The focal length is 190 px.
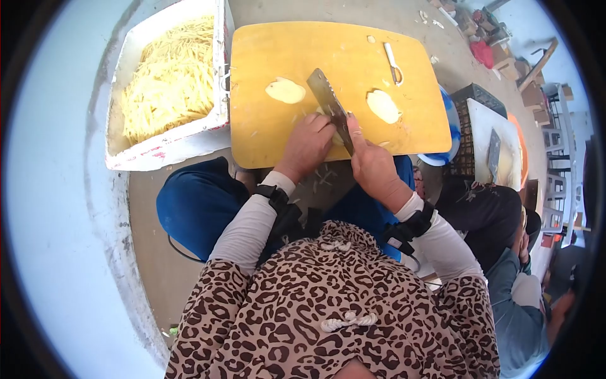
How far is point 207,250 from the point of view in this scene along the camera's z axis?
261 mm

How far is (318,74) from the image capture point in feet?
1.00

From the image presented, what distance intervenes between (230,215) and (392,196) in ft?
0.85

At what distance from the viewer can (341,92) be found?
0.41 m

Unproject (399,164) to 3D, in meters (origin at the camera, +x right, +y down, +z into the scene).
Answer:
(0.243, -0.052, 0.454)

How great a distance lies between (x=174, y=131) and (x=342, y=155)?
395 mm

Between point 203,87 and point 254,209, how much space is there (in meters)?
0.38

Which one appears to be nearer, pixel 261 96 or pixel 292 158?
pixel 292 158

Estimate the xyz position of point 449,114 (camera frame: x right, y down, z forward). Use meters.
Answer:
(0.631, -0.307, 0.629)

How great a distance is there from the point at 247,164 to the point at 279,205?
125 mm

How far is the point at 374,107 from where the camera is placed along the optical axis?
1.349 feet

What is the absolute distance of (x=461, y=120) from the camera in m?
0.59

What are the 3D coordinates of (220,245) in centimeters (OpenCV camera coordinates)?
(-11.9, 8.7, 25.1)

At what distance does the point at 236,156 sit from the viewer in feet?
1.26

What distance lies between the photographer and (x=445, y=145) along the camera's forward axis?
44.7 centimetres

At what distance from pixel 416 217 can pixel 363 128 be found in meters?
0.24

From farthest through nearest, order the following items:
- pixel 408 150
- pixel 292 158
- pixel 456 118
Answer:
1. pixel 456 118
2. pixel 408 150
3. pixel 292 158

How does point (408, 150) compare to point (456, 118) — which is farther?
point (456, 118)

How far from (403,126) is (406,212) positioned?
261mm

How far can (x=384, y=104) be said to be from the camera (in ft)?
1.34

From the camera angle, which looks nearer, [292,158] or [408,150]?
[292,158]

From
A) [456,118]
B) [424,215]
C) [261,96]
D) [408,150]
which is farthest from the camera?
[456,118]

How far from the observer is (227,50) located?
0.40 meters
